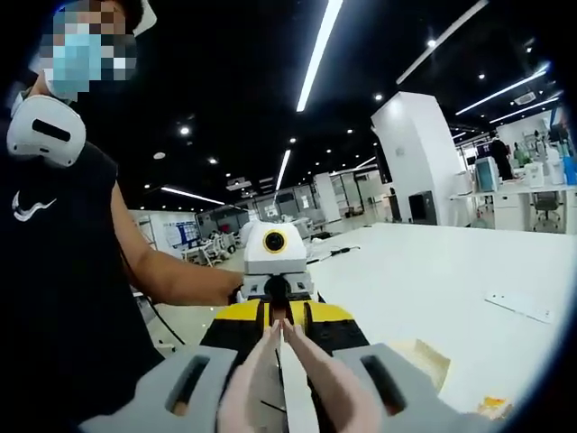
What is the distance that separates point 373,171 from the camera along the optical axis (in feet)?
16.903

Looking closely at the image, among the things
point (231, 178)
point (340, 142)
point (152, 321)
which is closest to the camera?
point (152, 321)

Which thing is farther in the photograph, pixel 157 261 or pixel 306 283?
pixel 157 261

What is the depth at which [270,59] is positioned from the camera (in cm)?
167.7

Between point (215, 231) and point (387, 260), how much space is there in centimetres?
520.7

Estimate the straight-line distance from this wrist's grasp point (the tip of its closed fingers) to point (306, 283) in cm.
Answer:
7.6

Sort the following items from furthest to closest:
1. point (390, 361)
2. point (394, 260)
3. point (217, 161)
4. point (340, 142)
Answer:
point (340, 142) > point (217, 161) > point (394, 260) > point (390, 361)

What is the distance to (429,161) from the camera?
2.135 metres

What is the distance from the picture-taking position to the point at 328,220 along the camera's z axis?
17.251 feet

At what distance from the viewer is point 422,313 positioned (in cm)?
38.6

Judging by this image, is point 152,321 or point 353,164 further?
point 353,164

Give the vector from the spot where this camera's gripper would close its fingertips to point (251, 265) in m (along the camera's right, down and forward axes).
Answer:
(-0.053, 0.001, 0.094)

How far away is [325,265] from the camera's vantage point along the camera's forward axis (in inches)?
43.20

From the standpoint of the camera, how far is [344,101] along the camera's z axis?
2757 millimetres

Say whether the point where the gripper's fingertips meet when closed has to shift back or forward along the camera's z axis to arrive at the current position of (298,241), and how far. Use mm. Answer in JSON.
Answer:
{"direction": "forward", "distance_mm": 95}

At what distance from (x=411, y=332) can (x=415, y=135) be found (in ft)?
9.707

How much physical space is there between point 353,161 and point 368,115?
196.6 cm

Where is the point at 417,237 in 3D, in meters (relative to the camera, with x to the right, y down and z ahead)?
(0.850, 0.124, 1.008)

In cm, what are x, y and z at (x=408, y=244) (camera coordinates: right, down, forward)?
(74.0, 15.4, 96.6)

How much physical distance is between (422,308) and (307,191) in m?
5.035

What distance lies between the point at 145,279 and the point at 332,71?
2.889m

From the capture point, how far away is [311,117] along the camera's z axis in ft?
10.450

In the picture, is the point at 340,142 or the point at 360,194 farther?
the point at 360,194

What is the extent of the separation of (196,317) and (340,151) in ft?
16.903

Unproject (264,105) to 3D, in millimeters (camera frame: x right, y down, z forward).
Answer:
(-332, -1773, 2621)

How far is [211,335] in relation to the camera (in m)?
0.068

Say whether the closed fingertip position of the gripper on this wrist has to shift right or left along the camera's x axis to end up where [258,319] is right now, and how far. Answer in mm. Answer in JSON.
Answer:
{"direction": "left", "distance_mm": 26}
